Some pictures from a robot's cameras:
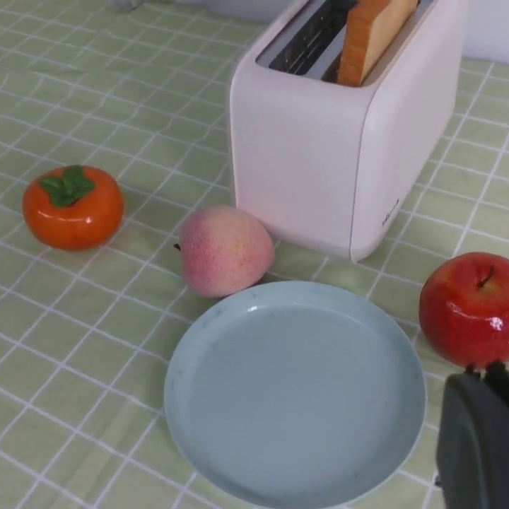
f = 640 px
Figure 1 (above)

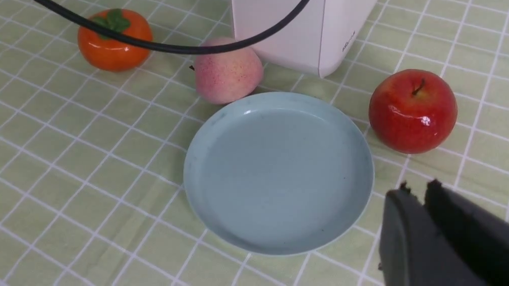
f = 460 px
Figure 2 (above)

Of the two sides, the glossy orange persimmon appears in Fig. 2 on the left.
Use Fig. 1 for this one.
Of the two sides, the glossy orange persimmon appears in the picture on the left.
